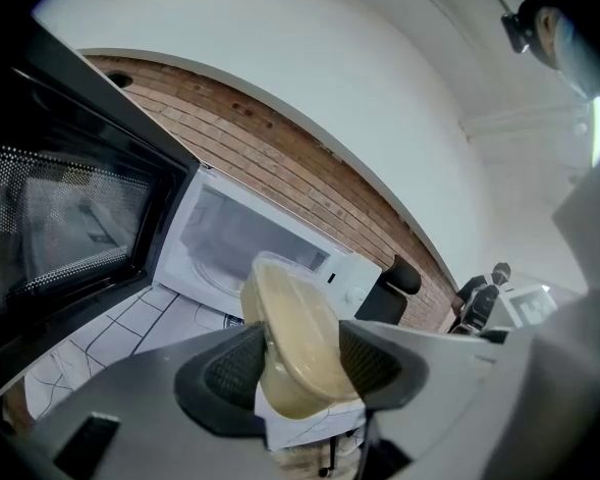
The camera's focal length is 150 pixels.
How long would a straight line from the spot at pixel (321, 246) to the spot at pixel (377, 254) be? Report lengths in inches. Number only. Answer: 30.9
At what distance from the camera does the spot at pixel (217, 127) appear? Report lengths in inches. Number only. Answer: 22.5
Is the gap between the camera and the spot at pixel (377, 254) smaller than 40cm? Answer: No
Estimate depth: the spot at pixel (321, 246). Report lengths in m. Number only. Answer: 0.306
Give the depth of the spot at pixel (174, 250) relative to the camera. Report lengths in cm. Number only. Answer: 24.2
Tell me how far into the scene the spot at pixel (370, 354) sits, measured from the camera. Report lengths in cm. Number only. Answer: 6.0
